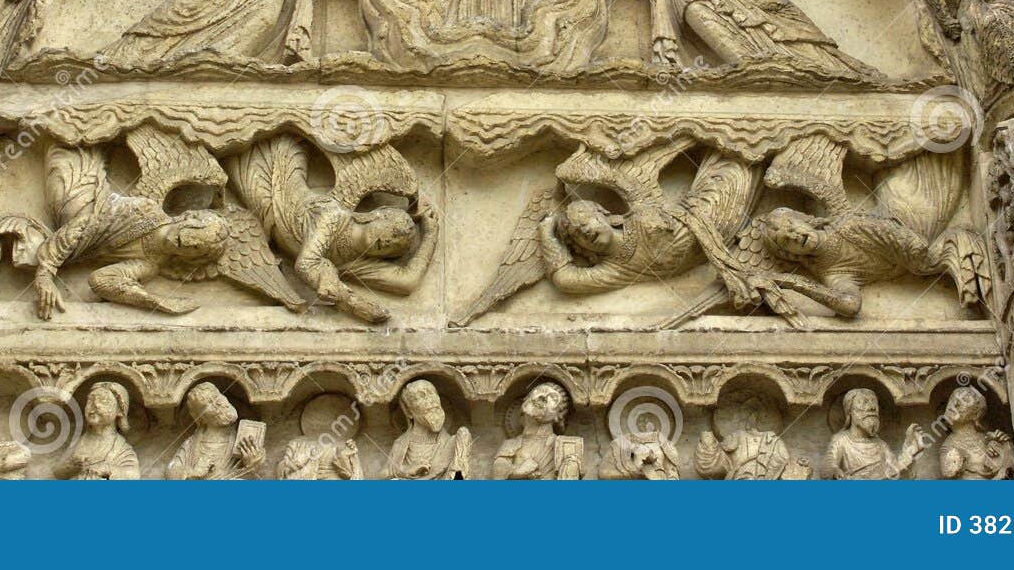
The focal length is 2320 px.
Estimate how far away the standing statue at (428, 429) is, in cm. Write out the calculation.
Edge pixels: (428, 379), (428, 479)
Physical span ~ 31.8 cm
Span in pixels = 479 - 379 = 100 px
Distance from the camera = focal length * physical span / span in pixels = 2320 * 31.8 / 100 = 737.8 cm
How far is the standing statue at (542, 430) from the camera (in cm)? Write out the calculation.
Edge pixels: (544, 381), (543, 479)
Physical span ~ 31.3 cm
Span in pixels = sqrt((544 - 543)**2 + (479 - 381)**2) = 98 px
Distance from the camera = focal length * physical span / span in pixels = 2320 * 31.3 / 98 = 741.0 cm
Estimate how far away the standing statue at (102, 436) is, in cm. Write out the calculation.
Edge pixels: (98, 381), (98, 478)
Physical span ~ 30.8 cm
Span in pixels = 478 - 381 = 97 px
Distance from the camera = focal length * physical span / span in pixels = 2320 * 30.8 / 97 = 736.7 cm
